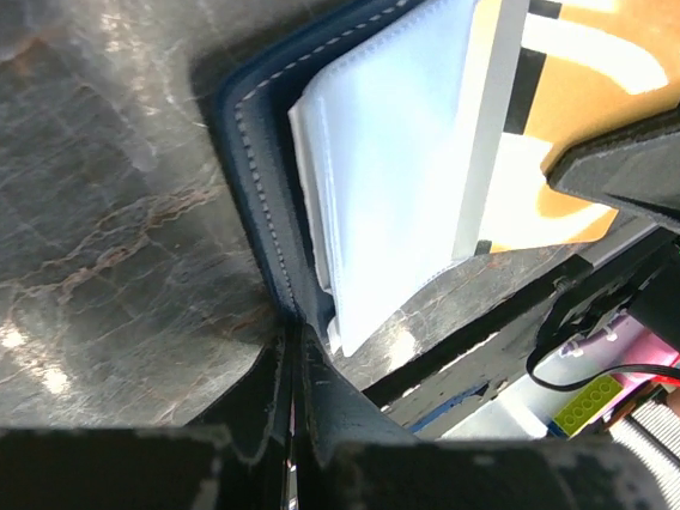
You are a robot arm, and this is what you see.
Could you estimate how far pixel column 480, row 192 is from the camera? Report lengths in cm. 14 cm
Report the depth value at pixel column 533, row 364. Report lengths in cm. 33 cm
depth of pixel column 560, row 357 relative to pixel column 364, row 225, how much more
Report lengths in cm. 28 cm
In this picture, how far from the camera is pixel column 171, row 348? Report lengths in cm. 12 cm
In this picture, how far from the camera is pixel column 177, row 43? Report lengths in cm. 8 cm
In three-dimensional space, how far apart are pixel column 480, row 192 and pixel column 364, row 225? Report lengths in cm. 4 cm
